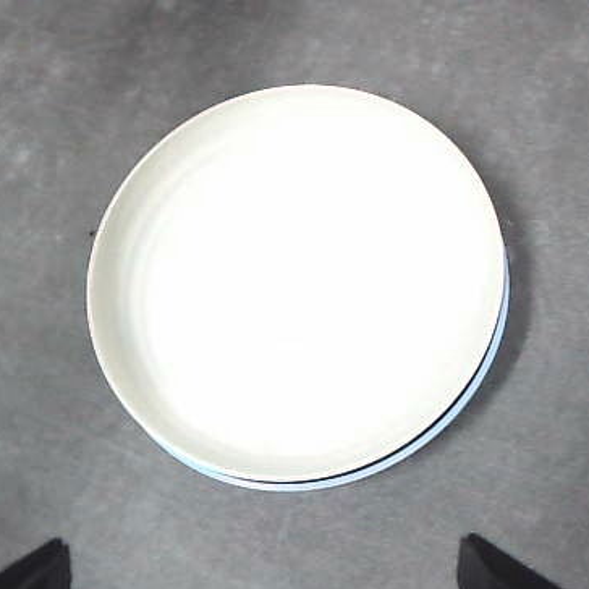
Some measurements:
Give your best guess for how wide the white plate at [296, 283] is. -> About 20.7 cm
